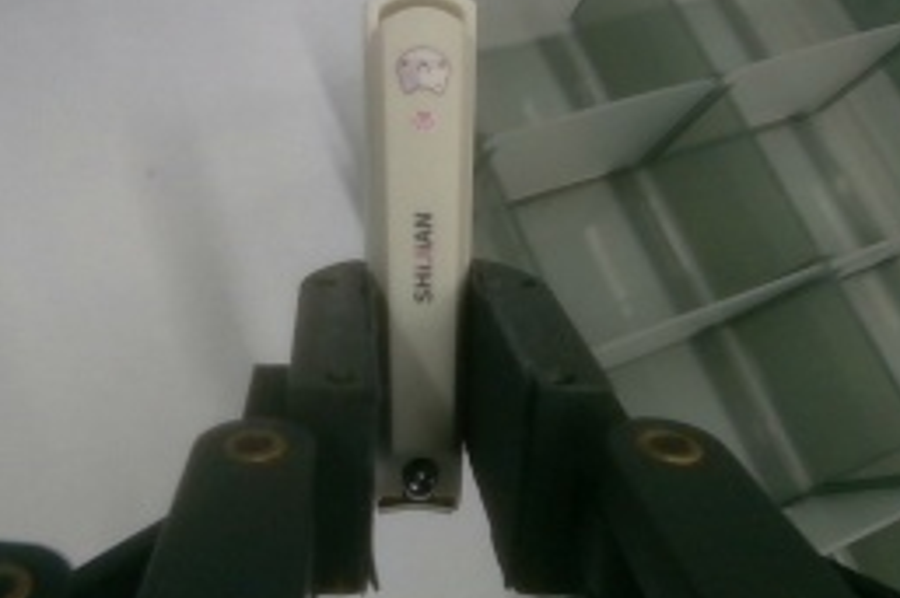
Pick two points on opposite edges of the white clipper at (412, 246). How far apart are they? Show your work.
Physical size ≈ 1.1 cm
Endpoints: (369, 246), (467, 246)
Size in pixels = 467 - 369 = 98 px
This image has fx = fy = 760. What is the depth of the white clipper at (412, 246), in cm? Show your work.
Depth = focal length * physical size / size in pixels = 760 * 1.1 / 98 = 8.5 cm
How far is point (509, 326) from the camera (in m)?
0.080
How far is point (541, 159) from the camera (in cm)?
17.8
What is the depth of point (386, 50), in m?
0.083
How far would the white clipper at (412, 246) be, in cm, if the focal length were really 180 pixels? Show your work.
Depth = focal length * physical size / size in pixels = 180 * 1.1 / 98 = 2.0 cm
